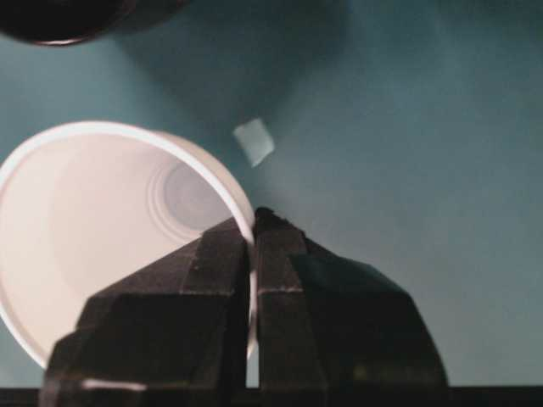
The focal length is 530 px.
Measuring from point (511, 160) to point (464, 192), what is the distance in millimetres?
22

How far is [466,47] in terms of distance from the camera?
195 mm

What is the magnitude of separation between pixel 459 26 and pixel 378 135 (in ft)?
0.162

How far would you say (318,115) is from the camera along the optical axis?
0.213 m

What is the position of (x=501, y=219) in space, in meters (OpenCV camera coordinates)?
(0.092, -0.004, 0.221)

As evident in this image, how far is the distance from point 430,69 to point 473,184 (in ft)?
0.165

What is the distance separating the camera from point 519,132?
206mm

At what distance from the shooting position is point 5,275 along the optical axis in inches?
5.22

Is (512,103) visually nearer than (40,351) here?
No

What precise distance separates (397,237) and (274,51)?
0.093 metres

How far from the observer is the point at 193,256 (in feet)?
0.287

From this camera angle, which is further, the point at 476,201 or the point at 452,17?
the point at 476,201

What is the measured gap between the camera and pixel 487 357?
0.247 metres

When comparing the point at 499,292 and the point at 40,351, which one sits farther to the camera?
the point at 499,292

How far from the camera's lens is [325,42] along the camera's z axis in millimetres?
201

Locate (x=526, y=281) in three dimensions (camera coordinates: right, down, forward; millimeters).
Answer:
(106, 23, 229)

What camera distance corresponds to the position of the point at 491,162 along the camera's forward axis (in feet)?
0.696

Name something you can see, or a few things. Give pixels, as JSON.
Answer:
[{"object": "cup", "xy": [103, 246]}]
